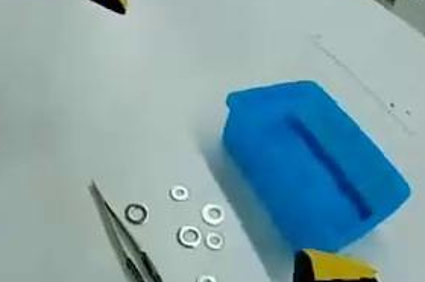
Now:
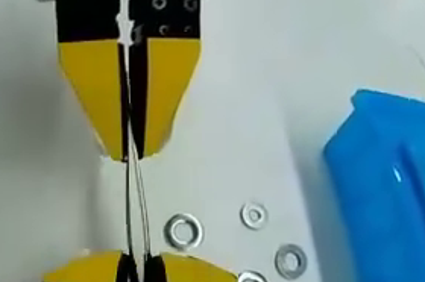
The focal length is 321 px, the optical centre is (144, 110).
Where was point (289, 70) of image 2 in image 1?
[187, 89]
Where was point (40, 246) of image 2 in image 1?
[53, 245]
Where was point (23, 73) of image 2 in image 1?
[4, 145]
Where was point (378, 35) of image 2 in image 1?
[266, 32]
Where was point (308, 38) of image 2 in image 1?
[201, 58]
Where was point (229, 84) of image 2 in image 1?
[144, 113]
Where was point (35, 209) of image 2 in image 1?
[43, 225]
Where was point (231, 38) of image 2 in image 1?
[139, 79]
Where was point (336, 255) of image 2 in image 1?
[247, 203]
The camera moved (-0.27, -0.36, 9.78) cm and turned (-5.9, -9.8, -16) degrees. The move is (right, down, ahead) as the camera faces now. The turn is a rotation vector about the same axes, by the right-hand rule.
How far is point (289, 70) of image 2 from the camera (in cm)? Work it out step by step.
In image 1: (187, 89)
Lens distortion: too large to triangulate
Estimated depth ~ 25.1 cm
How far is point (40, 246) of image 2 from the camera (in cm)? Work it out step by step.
In image 1: (53, 245)
Lens distortion: too large to triangulate
Estimated depth ~ 13.1 cm
